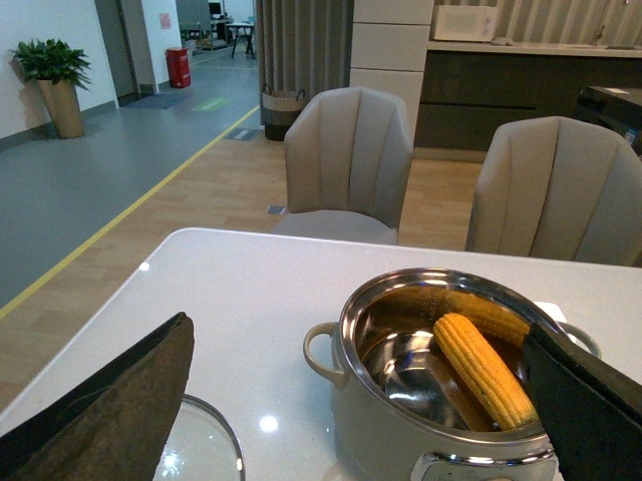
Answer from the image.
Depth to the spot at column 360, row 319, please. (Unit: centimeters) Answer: 45.2 centimeters
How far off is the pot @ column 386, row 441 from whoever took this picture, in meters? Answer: 0.350 meters
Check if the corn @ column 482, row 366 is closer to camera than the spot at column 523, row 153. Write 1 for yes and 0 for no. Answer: 1
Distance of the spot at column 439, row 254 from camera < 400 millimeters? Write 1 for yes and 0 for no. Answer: 0
